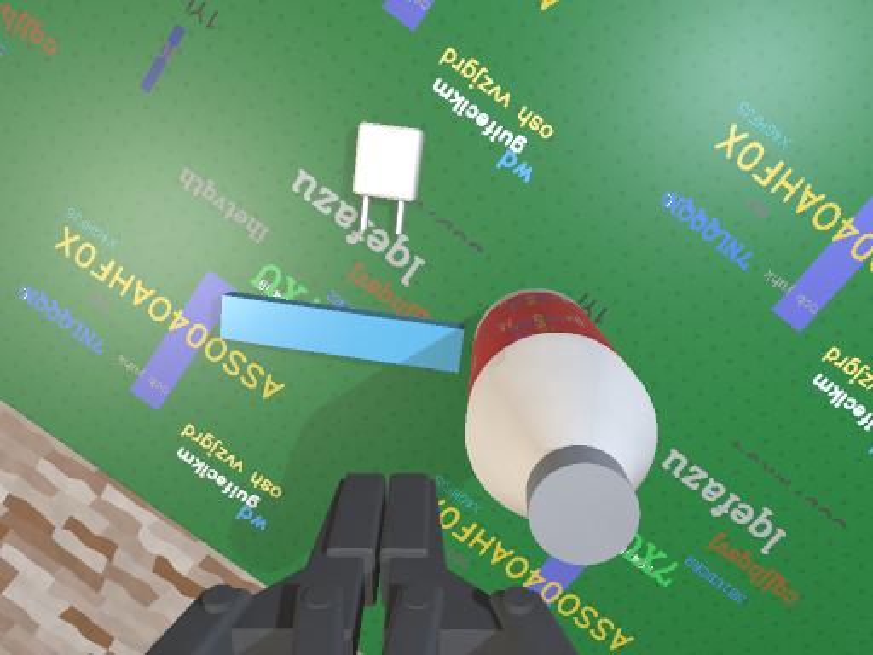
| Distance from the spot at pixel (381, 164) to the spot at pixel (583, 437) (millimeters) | 198 millimeters |
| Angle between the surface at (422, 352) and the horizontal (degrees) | 0° |
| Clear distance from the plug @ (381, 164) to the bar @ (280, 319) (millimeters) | 45 millimeters |
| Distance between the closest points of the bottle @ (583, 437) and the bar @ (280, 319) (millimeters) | 6 millimeters |
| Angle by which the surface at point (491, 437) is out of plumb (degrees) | 29° |
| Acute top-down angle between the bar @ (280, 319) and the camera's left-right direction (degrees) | 7° |
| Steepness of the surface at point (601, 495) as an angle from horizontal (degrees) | 0° |
